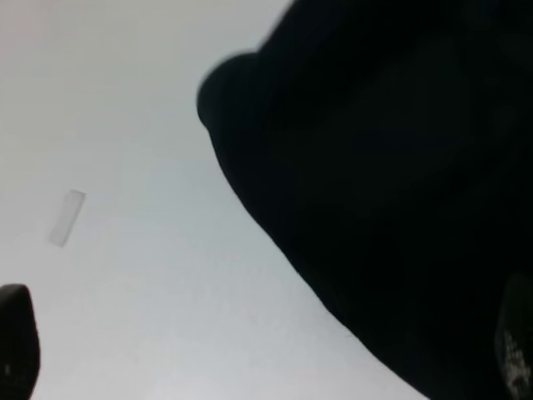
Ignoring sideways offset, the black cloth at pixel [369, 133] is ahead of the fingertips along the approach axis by 15.1 centimeters.
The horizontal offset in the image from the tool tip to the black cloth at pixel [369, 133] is 5.7 centimeters right.
